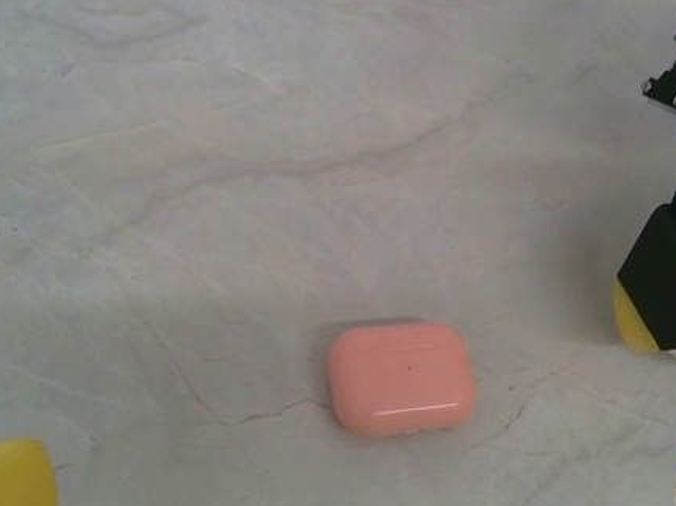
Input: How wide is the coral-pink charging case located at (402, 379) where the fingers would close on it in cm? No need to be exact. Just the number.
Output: 6
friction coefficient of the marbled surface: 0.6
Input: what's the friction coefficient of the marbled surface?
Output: the marbled surface has a friction coefficient of 0.6.
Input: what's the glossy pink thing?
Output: it looks like a case for wireless earbuds.
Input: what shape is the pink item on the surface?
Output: a rounded rectangle
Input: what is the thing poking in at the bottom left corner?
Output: a yellow gripper fingertip
